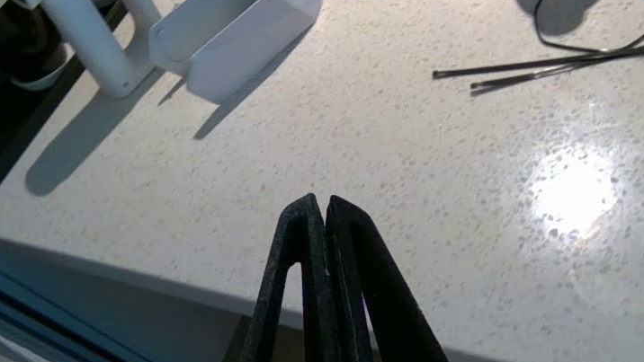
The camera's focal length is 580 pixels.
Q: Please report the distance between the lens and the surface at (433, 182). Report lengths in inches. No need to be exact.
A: Roughly 17 in.
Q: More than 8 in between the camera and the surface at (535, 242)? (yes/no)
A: Yes.
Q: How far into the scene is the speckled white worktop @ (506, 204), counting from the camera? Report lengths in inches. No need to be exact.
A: Roughly 16 in.
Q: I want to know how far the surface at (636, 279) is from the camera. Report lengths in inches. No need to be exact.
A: Roughly 14 in.
